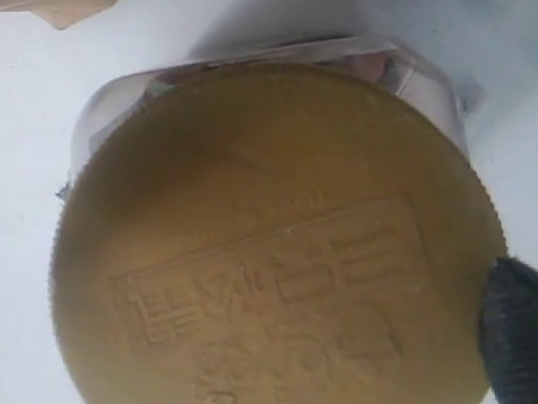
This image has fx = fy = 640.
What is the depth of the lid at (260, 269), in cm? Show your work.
True size ≈ 7.9 cm
Opposite edges: (51, 269), (487, 269)
Apparent size = 487 - 51 = 436 px
Depth = focal length · true size / apparent size = 640 · 7.9 / 436 = 11.6 cm
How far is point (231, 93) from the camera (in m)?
0.113
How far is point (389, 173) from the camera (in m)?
0.114
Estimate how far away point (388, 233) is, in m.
0.115
